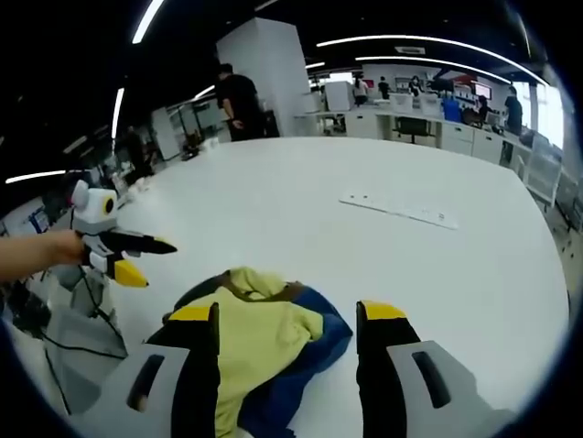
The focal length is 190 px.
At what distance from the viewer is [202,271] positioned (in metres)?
0.355

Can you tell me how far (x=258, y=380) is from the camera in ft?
0.440

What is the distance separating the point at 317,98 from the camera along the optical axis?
86.30 inches

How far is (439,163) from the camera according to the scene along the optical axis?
21.49 inches

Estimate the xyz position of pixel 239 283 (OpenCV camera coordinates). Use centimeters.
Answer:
(-8.3, 10.3, 29.1)

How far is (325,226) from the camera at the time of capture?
0.401 metres

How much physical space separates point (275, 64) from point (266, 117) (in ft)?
2.989

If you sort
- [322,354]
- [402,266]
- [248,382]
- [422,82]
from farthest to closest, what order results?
[422,82]
[402,266]
[322,354]
[248,382]

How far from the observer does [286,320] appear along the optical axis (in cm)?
19.6

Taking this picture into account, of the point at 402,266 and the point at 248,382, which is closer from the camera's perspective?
the point at 248,382

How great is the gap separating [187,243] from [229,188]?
0.291 metres

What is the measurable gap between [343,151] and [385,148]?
19.1 centimetres

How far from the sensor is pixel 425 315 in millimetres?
197

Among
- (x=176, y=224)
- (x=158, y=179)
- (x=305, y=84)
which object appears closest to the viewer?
(x=176, y=224)

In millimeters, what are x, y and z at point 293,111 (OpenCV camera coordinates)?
(35, -1682, 2708)

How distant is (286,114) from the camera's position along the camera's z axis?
2.623 m

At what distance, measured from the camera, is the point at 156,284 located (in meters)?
0.339

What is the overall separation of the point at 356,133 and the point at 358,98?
2.326 metres

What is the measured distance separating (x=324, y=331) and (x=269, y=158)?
2.663 feet

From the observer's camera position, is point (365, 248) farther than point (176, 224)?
No

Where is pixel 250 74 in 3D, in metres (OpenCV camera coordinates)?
(-0.622, -2.228, 2.341)

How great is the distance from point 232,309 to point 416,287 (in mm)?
264

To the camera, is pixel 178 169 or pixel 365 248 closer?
pixel 365 248
